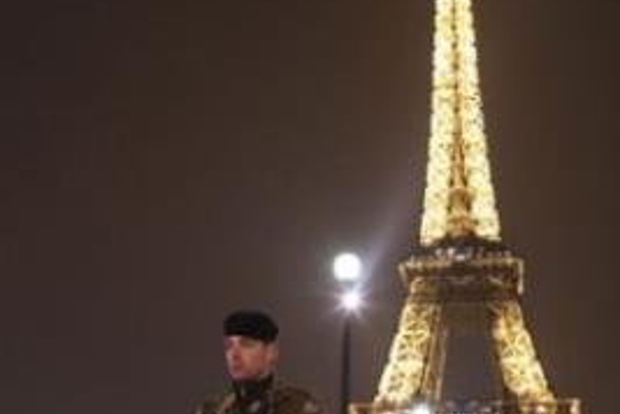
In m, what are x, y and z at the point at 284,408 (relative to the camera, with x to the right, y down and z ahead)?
(-0.11, 0.90, 4.54)

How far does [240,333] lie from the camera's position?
4.56 m

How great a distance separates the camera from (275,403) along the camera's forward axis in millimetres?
4556

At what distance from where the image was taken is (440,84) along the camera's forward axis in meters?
59.0

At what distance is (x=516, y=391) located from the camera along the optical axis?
1911 inches

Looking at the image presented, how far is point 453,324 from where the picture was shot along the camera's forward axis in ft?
175

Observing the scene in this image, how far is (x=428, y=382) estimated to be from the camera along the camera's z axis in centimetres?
5069

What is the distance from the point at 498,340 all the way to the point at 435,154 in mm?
12165

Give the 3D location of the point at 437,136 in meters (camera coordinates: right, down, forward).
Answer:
(7.17, -3.93, 57.74)

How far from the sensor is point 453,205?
2185 inches

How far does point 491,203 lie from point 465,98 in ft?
21.9

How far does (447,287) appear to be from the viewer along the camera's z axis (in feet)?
166

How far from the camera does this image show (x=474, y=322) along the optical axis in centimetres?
5196

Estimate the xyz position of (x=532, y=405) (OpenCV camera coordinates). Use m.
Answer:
(10.61, 9.44, 48.07)

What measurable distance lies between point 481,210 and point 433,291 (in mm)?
6816
